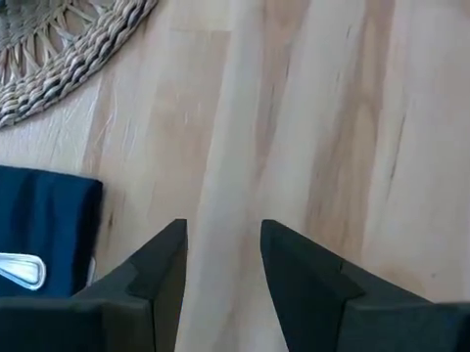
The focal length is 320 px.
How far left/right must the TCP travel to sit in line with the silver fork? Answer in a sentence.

The left-right offset of the silver fork with respect to the end effector is 12.6 centimetres to the left.

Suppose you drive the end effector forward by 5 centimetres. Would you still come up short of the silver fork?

yep

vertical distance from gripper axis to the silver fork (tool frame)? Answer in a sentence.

In the eye-in-hand camera, the up/down gap between the gripper's aim and the silver fork is 7.2 centimetres down.

